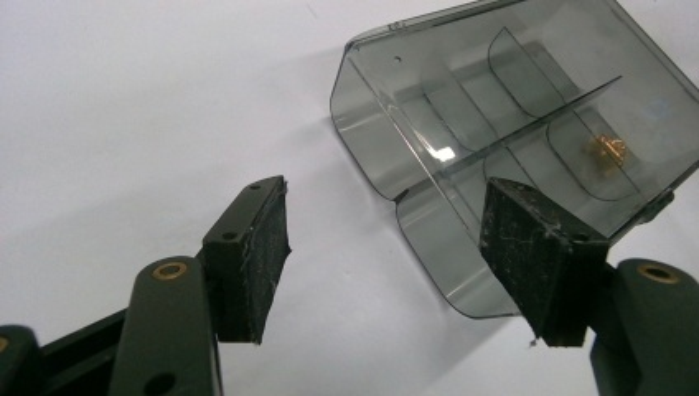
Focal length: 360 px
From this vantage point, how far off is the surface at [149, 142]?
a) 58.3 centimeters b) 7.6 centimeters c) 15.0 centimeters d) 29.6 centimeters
c
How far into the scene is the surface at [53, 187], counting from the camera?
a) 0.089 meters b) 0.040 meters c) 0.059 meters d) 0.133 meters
d
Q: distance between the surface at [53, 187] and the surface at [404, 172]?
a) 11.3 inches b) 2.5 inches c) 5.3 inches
c
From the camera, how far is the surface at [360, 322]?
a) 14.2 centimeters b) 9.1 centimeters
a
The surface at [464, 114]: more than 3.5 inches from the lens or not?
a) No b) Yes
b
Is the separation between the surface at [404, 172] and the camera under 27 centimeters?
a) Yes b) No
a
